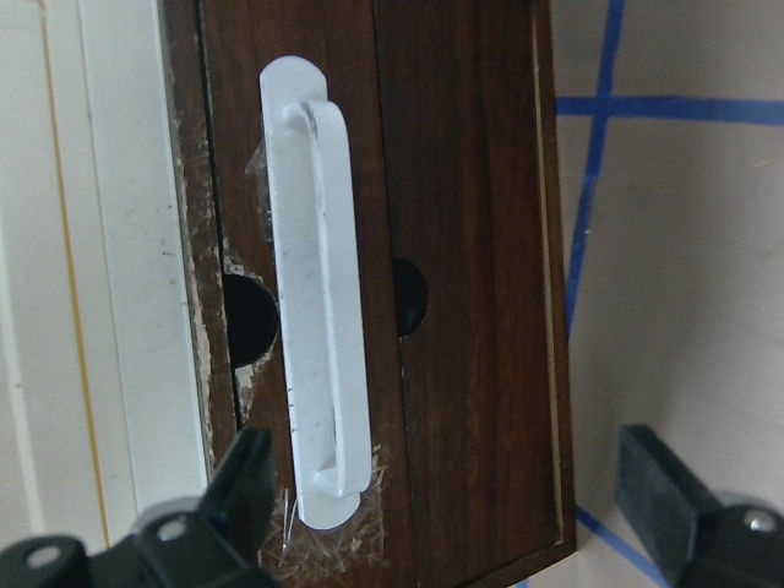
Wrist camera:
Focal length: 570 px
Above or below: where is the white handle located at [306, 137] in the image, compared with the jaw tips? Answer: above
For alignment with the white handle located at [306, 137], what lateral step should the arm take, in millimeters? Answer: 52 to the left
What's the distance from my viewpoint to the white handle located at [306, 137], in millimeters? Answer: 234
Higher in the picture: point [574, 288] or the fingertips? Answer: point [574, 288]
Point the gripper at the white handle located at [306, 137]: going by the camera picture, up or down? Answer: up
